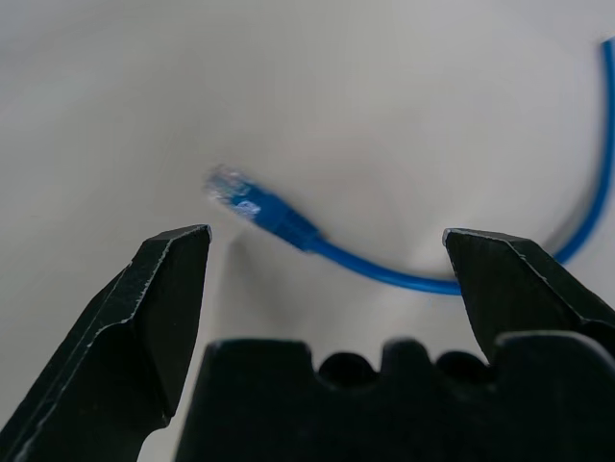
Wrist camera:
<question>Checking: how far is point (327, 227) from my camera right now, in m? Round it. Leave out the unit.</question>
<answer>0.12</answer>
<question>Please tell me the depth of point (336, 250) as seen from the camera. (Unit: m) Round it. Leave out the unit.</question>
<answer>0.12</answer>
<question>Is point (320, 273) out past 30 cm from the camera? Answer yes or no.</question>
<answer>No</answer>
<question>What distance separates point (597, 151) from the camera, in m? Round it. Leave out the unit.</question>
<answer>0.15</answer>
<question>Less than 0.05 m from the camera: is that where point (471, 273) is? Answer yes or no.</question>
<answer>No</answer>
